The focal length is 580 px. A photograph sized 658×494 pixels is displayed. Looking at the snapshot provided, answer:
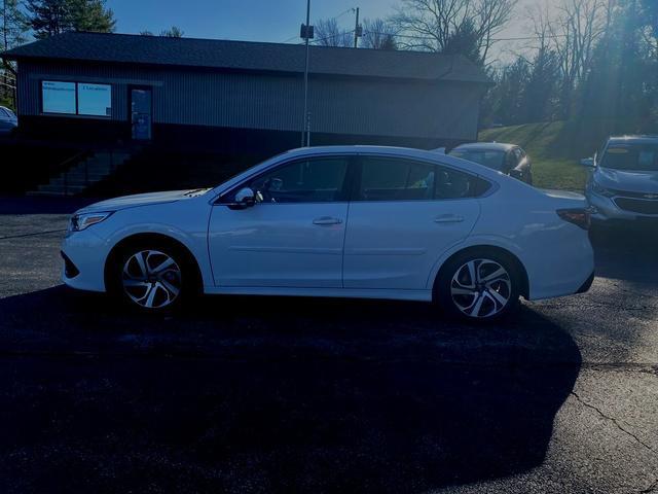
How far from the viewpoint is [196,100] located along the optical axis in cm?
2433

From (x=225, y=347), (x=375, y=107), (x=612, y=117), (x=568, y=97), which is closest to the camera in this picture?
(x=225, y=347)

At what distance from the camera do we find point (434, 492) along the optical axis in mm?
2750

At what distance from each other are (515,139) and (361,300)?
40223 millimetres

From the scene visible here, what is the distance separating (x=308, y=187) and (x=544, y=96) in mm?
70329

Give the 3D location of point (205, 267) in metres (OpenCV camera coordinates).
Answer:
(-1.11, 0.18, 5.21)

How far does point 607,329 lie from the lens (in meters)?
5.35

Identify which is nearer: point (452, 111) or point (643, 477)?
point (643, 477)

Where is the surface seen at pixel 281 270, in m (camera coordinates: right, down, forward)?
(-0.43, 0.21, 5.21)

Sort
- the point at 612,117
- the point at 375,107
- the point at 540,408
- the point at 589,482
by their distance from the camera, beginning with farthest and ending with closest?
the point at 612,117 → the point at 375,107 → the point at 540,408 → the point at 589,482

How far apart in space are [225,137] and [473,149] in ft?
43.9

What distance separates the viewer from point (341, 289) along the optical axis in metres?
5.27

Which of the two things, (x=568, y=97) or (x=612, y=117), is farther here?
(x=568, y=97)

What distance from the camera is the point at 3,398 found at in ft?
11.7

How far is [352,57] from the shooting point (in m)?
26.3

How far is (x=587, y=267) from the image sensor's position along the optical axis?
533cm

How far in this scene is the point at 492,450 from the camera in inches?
124

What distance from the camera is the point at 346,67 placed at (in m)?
24.6

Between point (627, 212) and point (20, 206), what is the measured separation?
1393cm

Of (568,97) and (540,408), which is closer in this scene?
(540,408)

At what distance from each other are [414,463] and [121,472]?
1.46 metres

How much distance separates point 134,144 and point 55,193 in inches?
242

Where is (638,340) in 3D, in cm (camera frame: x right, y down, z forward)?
(271, 81, 508)
